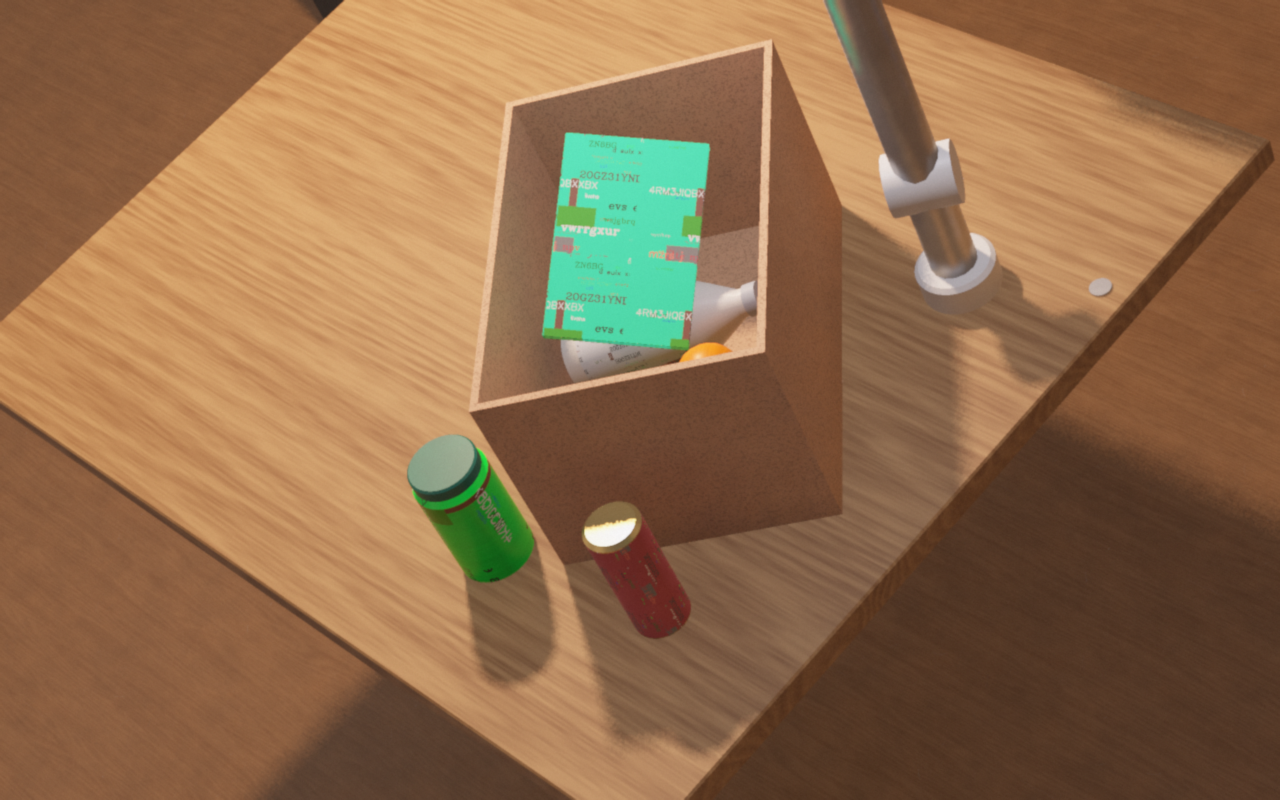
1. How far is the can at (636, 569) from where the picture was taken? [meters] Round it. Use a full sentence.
The can at (636, 569) is at a depth of 2.2 m.
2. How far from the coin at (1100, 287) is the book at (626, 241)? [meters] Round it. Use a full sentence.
The Euclidean distance from the book at (626, 241) to the coin at (1100, 287) measures 0.4 m.
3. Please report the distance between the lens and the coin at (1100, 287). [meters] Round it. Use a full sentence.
Measured from the camera, the coin at (1100, 287) is 2.3 m away.
